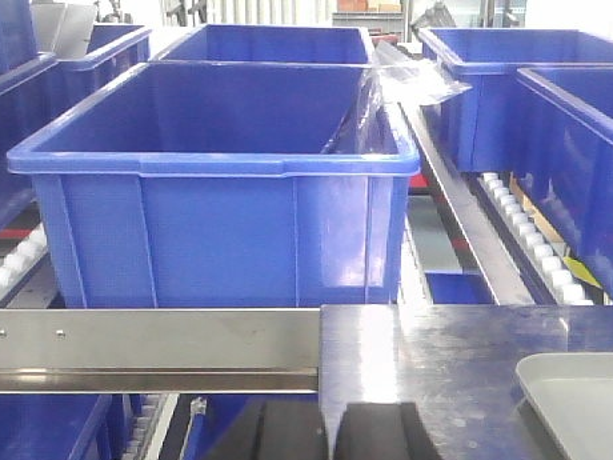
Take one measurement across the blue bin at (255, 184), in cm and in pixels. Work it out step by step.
Real size ≈ 31.9 cm
Endpoints: (35, 184), (407, 184)
Size in pixels = 407 − 35 = 372 px
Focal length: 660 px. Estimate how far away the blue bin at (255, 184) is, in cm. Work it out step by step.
Distance from the camera = focal length × real size ÷ size in pixels = 660 × 31.9 ÷ 372 = 56.6 cm
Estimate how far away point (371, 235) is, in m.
0.598
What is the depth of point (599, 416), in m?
0.411
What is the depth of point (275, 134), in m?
1.002
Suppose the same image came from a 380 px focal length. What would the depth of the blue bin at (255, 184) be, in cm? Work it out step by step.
Distance from the camera = focal length × real size ÷ size in pixels = 380 × 31.9 ÷ 372 = 32.6 cm
